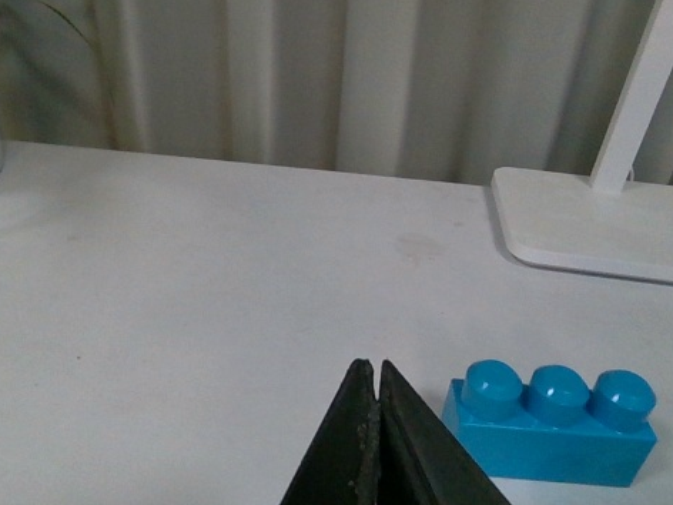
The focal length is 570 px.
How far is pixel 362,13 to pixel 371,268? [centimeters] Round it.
roughly 28 centimeters
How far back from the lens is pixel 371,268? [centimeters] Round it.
roughly 46 centimeters
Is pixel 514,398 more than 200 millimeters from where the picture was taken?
yes
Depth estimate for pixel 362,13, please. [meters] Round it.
roughly 0.58 meters
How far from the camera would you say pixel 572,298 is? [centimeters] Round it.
roughly 44 centimeters
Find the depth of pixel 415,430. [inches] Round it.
roughly 3 inches
